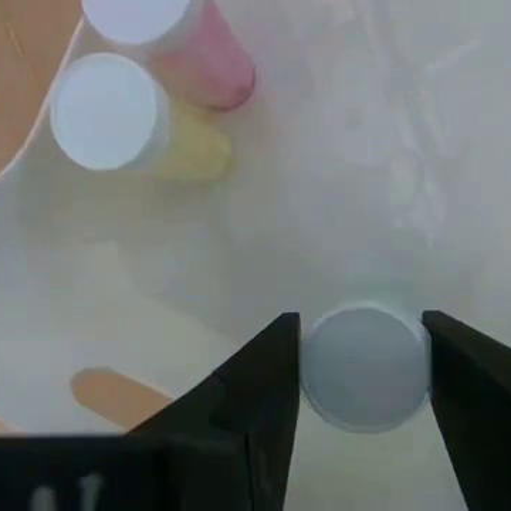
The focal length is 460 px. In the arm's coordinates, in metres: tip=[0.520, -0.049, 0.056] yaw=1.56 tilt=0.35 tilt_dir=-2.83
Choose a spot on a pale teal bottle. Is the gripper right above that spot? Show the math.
Pale teal bottle: pixel (361, 368)
Spot straight below the gripper: (366, 334)
Offset right in the image ≈ -0.001 m
Offset up in the image ≈ -0.003 m
Image right, in the arm's axes = (cos(yaw), sin(yaw)) = (cos(1.56), sin(1.56)) = (0.011, 1.000)
Image up, in the arm's axes = (-sin(yaw), cos(yaw)) = (-1.000, 0.011)
Move = offset right × image right + offset up × image up = -0.001 × (0.011, 1.000) + (-0.003) × (-1.000, 0.011) = (0.003, -0.001) m
Target = tip + move = (0.520, -0.049) + (0.003, -0.001) = (0.523, -0.050) m
Length of the move = √(0.003² + (-0.001)²) = 0.003 m
Lined up (within 0.02 m)? 0.003 < 0.02, so yes
